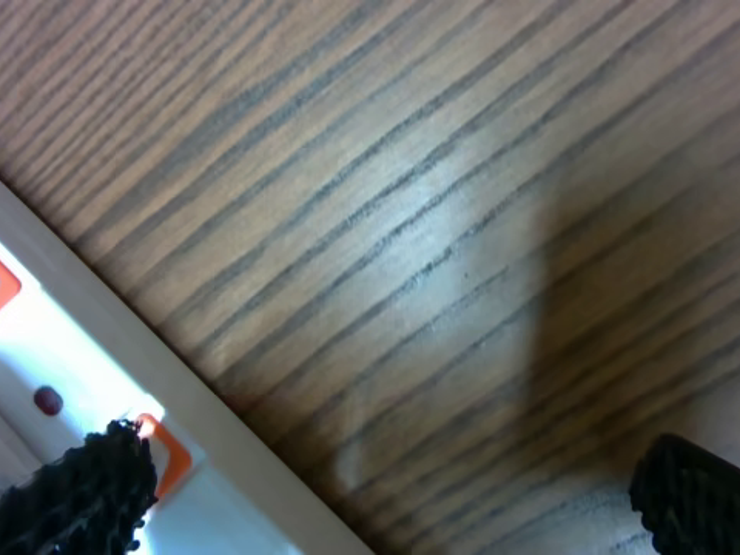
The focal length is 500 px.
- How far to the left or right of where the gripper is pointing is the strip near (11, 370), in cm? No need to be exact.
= 8 to the left
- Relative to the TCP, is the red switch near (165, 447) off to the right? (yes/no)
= no
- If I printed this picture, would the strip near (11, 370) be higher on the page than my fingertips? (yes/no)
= yes
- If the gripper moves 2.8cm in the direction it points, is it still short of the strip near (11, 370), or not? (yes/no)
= no
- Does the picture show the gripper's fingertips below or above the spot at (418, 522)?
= above
